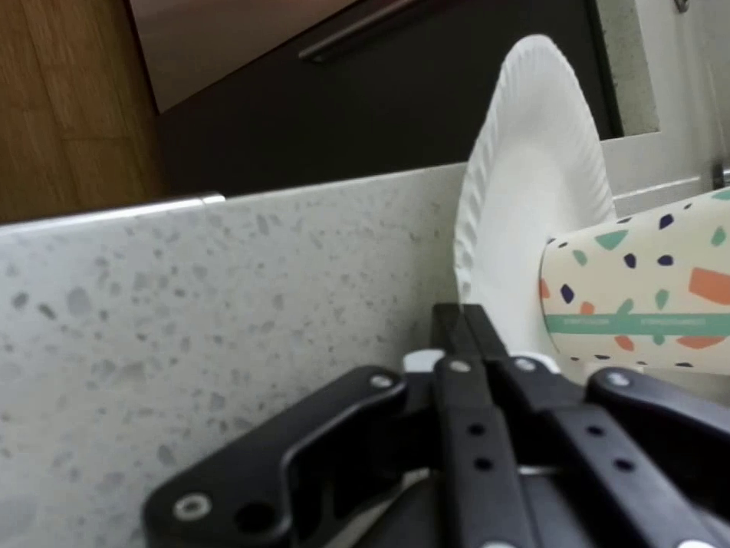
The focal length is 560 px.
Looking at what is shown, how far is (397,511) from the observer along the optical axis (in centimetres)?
8.8

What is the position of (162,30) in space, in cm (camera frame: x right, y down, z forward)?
(-34.9, -42.1, 96.5)

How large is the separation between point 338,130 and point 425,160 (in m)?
0.142

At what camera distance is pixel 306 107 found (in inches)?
31.82

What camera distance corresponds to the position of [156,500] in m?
0.086

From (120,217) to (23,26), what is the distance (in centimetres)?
103.5

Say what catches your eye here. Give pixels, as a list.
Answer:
- paper cup [685, 278]
- white plate [513, 206]

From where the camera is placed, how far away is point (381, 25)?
71.6 cm

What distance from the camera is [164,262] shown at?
106 millimetres

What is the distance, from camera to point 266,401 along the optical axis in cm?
12.1

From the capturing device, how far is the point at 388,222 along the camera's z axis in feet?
0.547

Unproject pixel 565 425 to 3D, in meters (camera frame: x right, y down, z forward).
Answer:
(0.035, 0.027, 0.099)

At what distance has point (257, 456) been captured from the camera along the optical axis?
96 millimetres

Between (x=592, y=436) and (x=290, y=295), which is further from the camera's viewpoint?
(x=290, y=295)

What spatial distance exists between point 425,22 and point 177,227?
654mm

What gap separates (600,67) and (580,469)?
0.588 metres

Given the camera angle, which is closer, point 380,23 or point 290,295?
point 290,295

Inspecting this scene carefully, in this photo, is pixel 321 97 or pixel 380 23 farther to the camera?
pixel 321 97
